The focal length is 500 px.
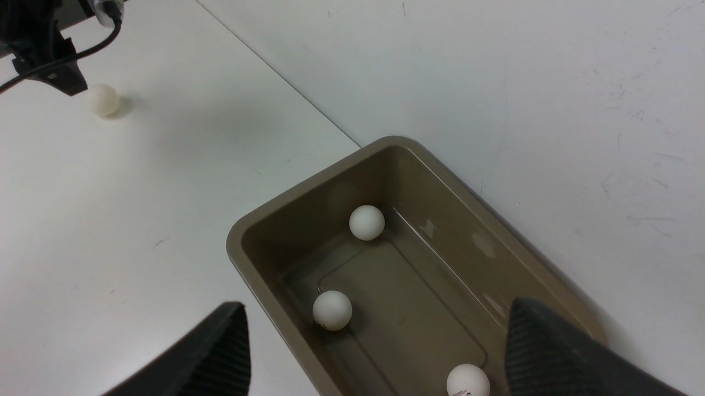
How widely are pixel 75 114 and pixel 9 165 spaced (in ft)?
0.34

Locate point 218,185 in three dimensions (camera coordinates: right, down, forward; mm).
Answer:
(-178, -27, 618)

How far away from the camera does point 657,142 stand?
0.33 meters

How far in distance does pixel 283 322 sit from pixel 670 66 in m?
0.34

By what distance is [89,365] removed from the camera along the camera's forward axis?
50.2 cm

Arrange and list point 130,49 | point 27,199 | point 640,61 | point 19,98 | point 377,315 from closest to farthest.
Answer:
point 640,61 → point 377,315 → point 27,199 → point 19,98 → point 130,49

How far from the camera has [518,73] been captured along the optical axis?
1.254 ft

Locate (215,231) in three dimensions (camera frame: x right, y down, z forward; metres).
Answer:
(-0.173, 0.028, 0.584)

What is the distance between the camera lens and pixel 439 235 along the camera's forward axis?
1.827 ft

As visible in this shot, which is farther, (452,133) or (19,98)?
(19,98)

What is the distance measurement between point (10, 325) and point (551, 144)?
0.56 m

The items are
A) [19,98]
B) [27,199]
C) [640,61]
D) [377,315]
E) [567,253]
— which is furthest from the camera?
[19,98]

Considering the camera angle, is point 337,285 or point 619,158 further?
point 337,285

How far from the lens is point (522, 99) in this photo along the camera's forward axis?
0.40 m

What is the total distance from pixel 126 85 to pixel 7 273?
292 millimetres

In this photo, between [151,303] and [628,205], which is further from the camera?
[151,303]

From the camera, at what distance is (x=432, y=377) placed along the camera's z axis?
1.647 ft

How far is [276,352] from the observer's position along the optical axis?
0.51 meters

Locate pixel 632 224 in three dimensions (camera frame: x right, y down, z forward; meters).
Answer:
(0.206, 0.013, 0.385)

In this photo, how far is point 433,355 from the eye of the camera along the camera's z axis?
51.3cm

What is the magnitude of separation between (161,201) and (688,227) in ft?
1.75

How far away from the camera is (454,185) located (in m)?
0.51

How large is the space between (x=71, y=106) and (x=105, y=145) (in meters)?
0.09
